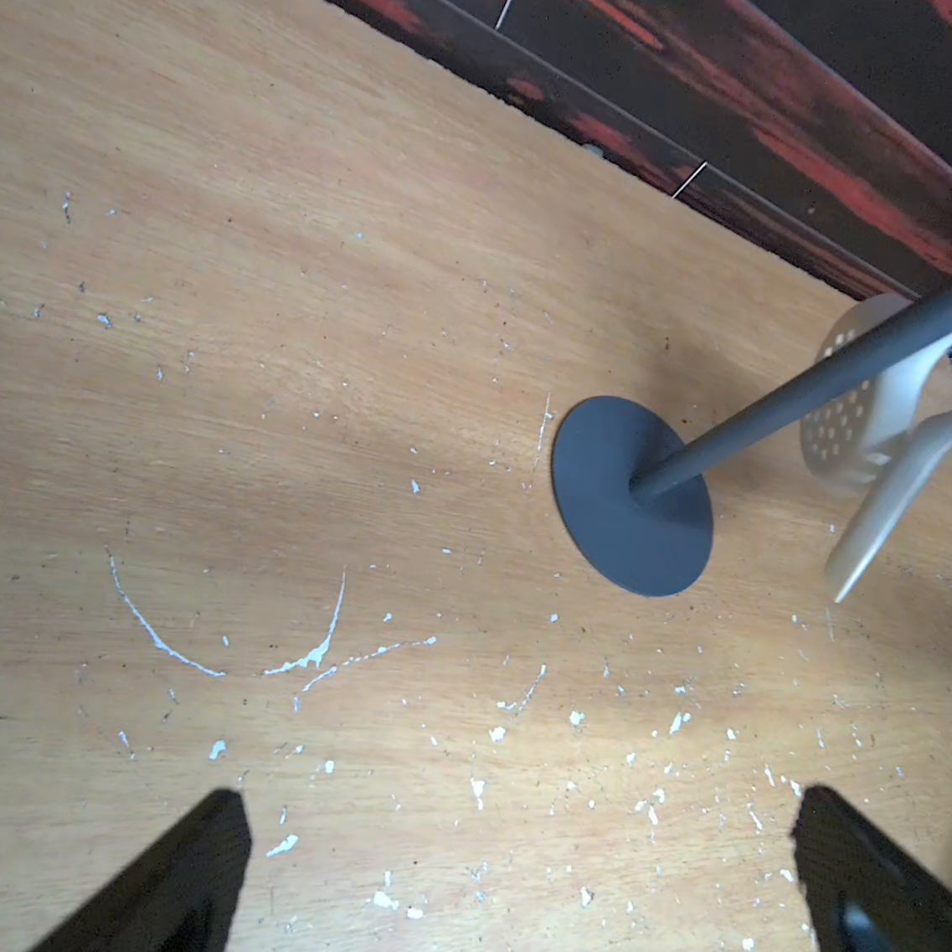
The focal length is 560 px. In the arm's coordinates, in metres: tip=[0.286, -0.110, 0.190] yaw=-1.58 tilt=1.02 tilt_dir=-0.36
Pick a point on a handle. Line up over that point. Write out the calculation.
Handle: at (933, 438)
Spot straight below the gripper: (300, 800)
Error right in the image ≈ 0.224 m
Error up in the image ≈ 0.139 m
Image right, in the arm's axes = (cos(yaw), sin(yaw)) = (cos(-1.58), sin(-1.58)) = (-0.009, -1.000)
Image up, in the arm's axes = (-sin(yaw), cos(yaw)) = (1.000, -0.009)
Move = error right × image right + error up × image up = 0.224 × (-0.009, -1.000) + 0.139 × (1.000, -0.009) = (0.137, -0.225) m
Target = tip + move = (0.286, -0.110) + (0.137, -0.225) = (0.423, -0.335) m
Length of the move = √(0.137² + (-0.225)²) = 0.263 m
Lined up to begin with (within 0.02 m)? 0.263 ≥ 0.02, so no
